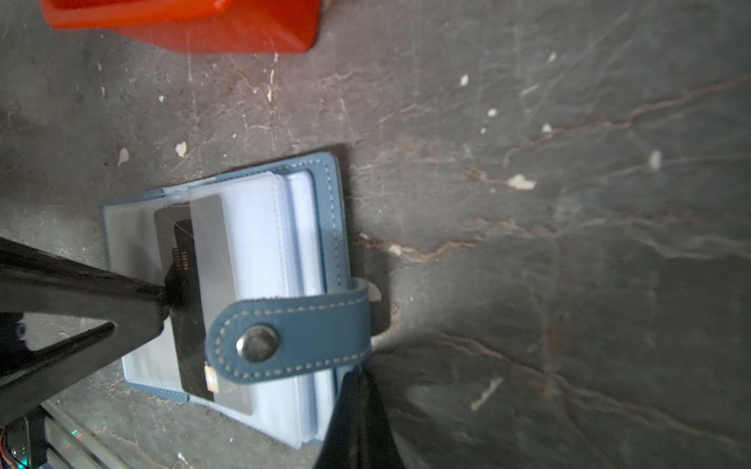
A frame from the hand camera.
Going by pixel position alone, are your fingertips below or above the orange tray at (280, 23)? below
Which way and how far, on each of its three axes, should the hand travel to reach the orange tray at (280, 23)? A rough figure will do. left: 2cm, up: 10cm and forward: 3cm
